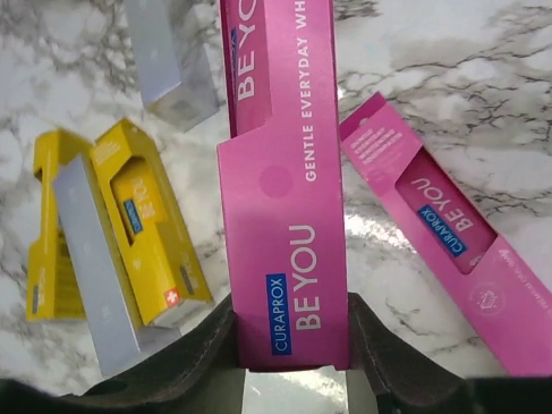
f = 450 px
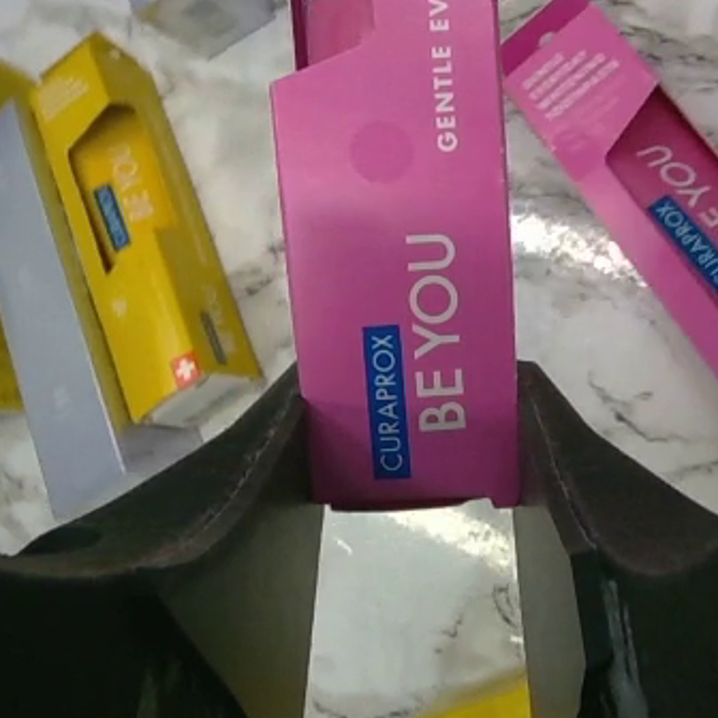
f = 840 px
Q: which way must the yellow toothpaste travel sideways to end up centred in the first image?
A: right
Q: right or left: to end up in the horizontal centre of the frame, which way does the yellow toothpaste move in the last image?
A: right
